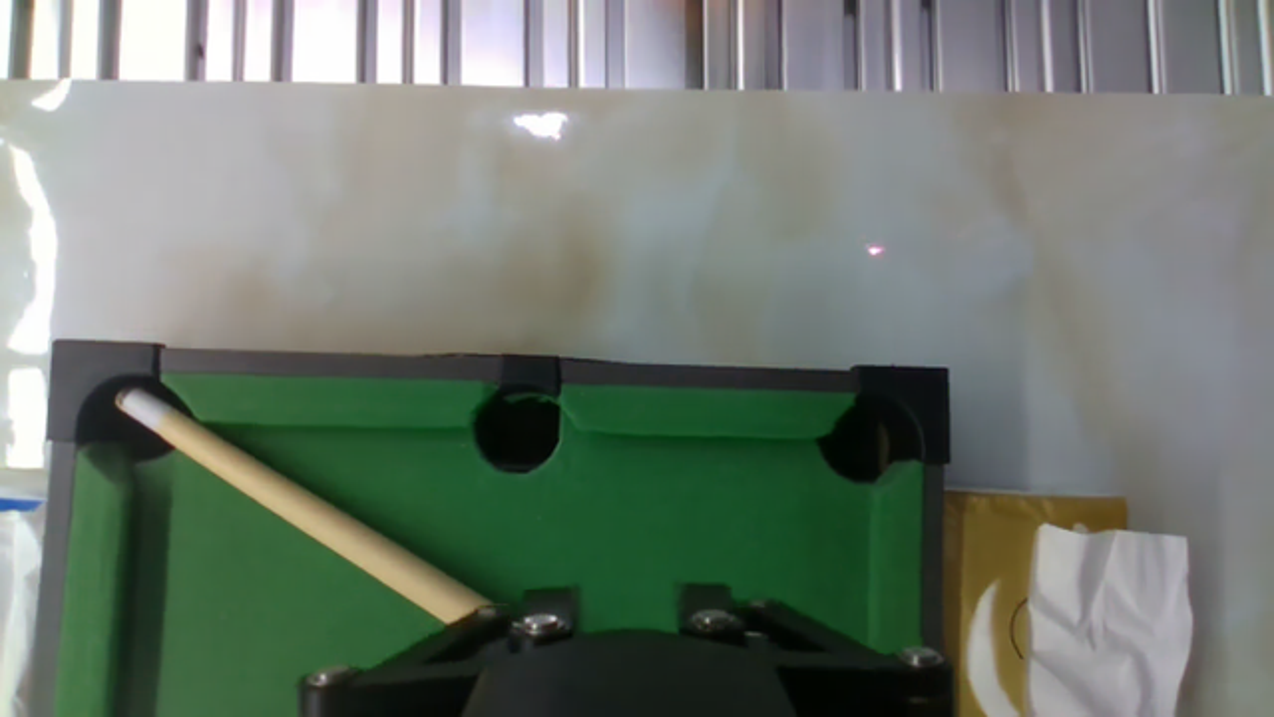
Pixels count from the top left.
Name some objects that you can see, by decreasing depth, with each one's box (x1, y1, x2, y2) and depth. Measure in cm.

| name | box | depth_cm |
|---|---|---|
| white crumpled paper | [1027, 526, 1192, 717] | 38.0 |
| brown envelope | [944, 492, 1127, 717] | 37.9 |
| green mini pool table | [36, 341, 950, 717] | 35.3 |
| wooden cue stick | [115, 388, 490, 623] | 34.9 |

